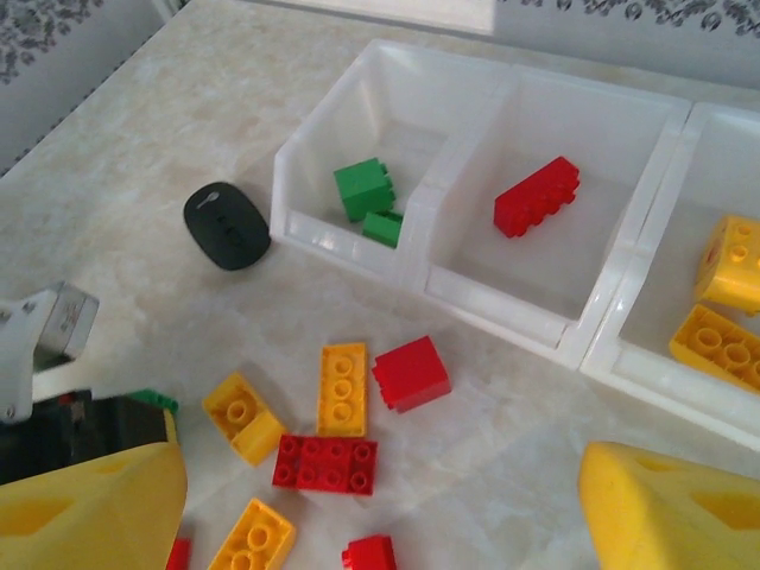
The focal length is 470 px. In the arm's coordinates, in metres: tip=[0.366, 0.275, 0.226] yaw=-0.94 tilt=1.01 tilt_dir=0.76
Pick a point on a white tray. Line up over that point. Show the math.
White tray: pixel (410, 271)
Going straight down, the gripper lands at: (452, 535)
Gap right in the picture: about -0.012 m
Gap up in the picture: about 0.153 m
Picture right, in the arm's axes = (cos(yaw), sin(yaw)) = (cos(-0.94), sin(-0.94)) = (0.590, -0.808)
Picture up, in the arm's axes = (-sin(yaw), cos(yaw)) = (0.808, 0.590)
Move = gap right * picture right + gap up * picture up = -0.012 * (0.590, -0.808) + 0.153 * (0.808, 0.590) = (0.117, 0.100) m
Goal = tip + move = (0.366, 0.275) + (0.117, 0.100) = (0.483, 0.375) m
Length of the move = sqrt(0.117^2 + 0.100^2) = 0.154 m
Already lined up (within 0.02 m)? 0.154 >= 0.02, so no
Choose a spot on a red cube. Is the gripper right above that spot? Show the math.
Red cube: pixel (410, 373)
Going straight down, the gripper lands at: (452, 535)
Gap right in the picture: about -0.016 m
Gap up in the picture: about 0.088 m
Picture right, in the arm's axes = (cos(yaw), sin(yaw)) = (cos(-0.94), sin(-0.94)) = (0.590, -0.808)
Picture up, in the arm's axes = (-sin(yaw), cos(yaw)) = (0.808, 0.590)
Move = gap right * picture right + gap up * picture up = -0.016 * (0.590, -0.808) + 0.088 * (0.808, 0.590) = (0.062, 0.065) m
Goal = tip + move = (0.366, 0.275) + (0.062, 0.065) = (0.428, 0.340) m
Length of the move = sqrt(0.062^2 + 0.065^2) = 0.090 m
Lined up (within 0.02 m)? 0.090 >= 0.02, so no
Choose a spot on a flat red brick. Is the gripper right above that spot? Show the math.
Flat red brick: pixel (325, 463)
Going straight down, the gripper lands at: (452, 535)
Gap right in the picture: about -0.072 m
Gap up in the picture: about 0.039 m
Picture right, in the arm's axes = (cos(yaw), sin(yaw)) = (cos(-0.94), sin(-0.94)) = (0.590, -0.808)
Picture up, in the arm's axes = (-sin(yaw), cos(yaw)) = (0.808, 0.590)
Move = gap right * picture right + gap up * picture up = -0.072 * (0.590, -0.808) + 0.039 * (0.808, 0.590) = (-0.011, 0.081) m
Goal = tip + move = (0.366, 0.275) + (-0.011, 0.081) = (0.355, 0.356) m
Length of the move = sqrt((-0.011)^2 + 0.081^2) = 0.082 m
Lined up (within 0.02 m)? 0.082 >= 0.02, so no
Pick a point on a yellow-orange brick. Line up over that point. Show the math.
Yellow-orange brick: pixel (342, 388)
Going straight down, the gripper lands at: (452, 535)
Gap right in the picture: about -0.066 m
Gap up in the picture: about 0.090 m
Picture right, in the arm's axes = (cos(yaw), sin(yaw)) = (cos(-0.94), sin(-0.94)) = (0.590, -0.808)
Picture up, in the arm's axes = (-sin(yaw), cos(yaw)) = (0.808, 0.590)
Move = gap right * picture right + gap up * picture up = -0.066 * (0.590, -0.808) + 0.090 * (0.808, 0.590) = (0.034, 0.106) m
Goal = tip + move = (0.366, 0.275) + (0.034, 0.106) = (0.400, 0.381) m
Length of the move = sqrt(0.034^2 + 0.106^2) = 0.111 m
Already lined up (within 0.02 m)? 0.111 >= 0.02, so no
